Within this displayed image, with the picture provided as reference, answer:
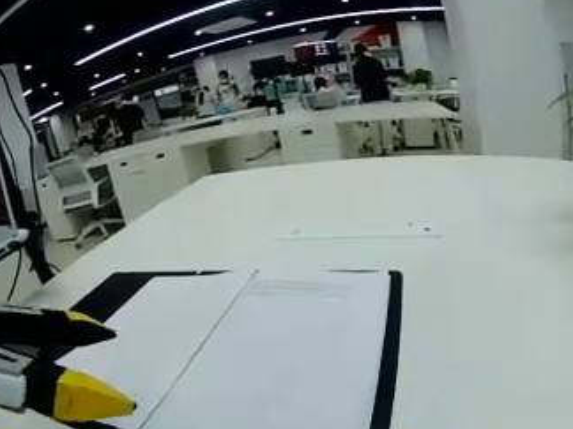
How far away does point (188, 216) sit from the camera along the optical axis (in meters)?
0.876

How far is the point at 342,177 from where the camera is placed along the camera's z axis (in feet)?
3.189

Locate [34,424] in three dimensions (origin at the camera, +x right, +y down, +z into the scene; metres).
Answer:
(-0.254, 0.212, 0.273)

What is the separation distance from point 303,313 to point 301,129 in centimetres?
217.7

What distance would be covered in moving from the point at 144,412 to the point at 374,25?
7118mm

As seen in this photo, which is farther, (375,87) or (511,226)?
(375,87)

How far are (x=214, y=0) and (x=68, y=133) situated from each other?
10.233ft

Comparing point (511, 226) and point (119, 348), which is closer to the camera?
point (119, 348)

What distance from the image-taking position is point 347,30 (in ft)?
20.245

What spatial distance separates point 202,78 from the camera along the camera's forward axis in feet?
19.141

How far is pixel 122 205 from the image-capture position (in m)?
2.880

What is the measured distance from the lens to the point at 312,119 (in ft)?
8.731

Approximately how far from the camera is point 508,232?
21.28 inches

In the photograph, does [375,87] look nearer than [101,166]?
No

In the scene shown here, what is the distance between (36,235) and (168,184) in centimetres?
211.9

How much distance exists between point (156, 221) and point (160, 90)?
5.509 metres

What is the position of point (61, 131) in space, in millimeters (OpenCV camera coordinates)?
(-3514, -1506, 5164)

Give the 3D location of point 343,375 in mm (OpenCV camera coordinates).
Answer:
(54, 135, 300)

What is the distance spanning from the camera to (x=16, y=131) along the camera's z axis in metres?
3.849

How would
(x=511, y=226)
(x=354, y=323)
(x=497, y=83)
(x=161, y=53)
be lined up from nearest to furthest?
(x=354, y=323) < (x=511, y=226) < (x=497, y=83) < (x=161, y=53)

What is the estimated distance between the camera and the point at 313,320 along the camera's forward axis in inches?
15.10

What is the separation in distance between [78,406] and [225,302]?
0.926 ft

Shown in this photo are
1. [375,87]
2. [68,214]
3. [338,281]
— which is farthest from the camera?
[375,87]
